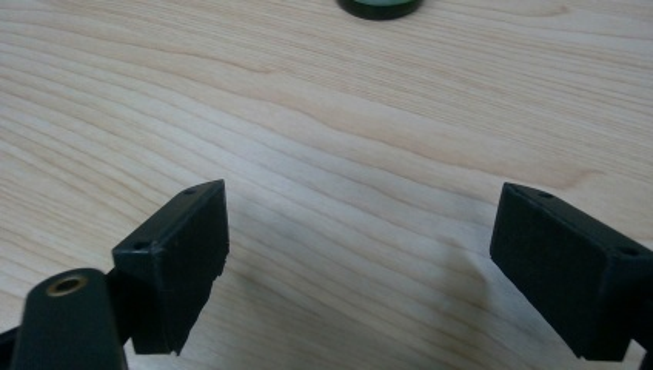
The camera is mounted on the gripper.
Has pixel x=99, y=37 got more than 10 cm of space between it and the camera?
yes
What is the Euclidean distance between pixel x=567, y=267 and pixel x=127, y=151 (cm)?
14.6 cm
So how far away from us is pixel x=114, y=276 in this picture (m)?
0.062 m
